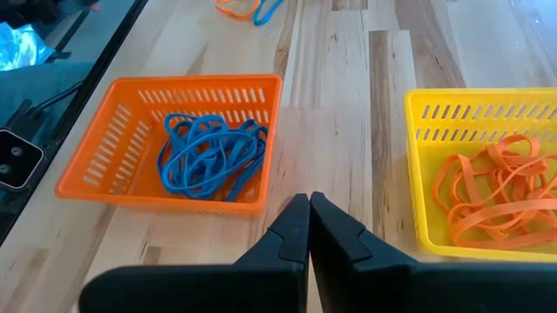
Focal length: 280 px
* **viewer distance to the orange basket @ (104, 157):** 231 mm
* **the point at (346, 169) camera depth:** 239 mm
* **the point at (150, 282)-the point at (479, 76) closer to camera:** the point at (150, 282)
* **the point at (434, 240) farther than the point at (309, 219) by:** 120 mm
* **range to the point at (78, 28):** 1852 mm
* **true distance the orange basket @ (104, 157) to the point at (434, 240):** 263 mm
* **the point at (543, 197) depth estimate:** 185 mm
